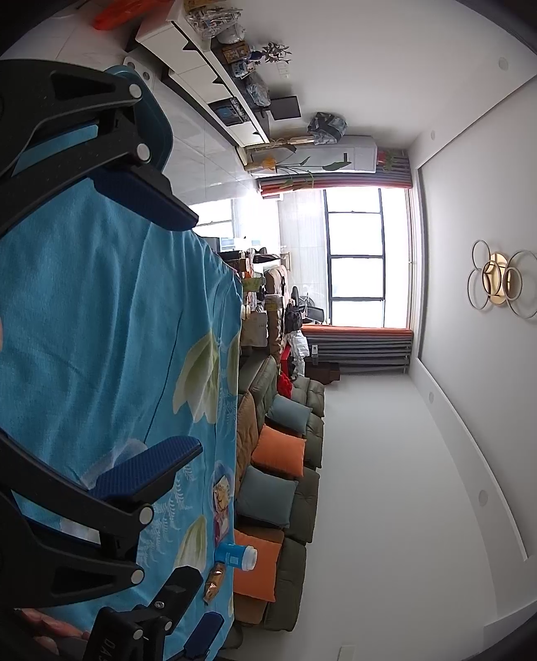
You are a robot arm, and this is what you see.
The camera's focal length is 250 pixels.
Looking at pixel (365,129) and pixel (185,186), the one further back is pixel (365,129).
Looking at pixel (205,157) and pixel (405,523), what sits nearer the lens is pixel (405,523).
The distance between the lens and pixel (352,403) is 3.1m.
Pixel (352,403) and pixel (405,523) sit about 1.8m from each other.
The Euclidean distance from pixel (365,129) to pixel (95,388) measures 3.6m.
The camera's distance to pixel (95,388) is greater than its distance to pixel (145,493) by 0.1m.
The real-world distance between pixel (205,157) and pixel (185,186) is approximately 0.5m.
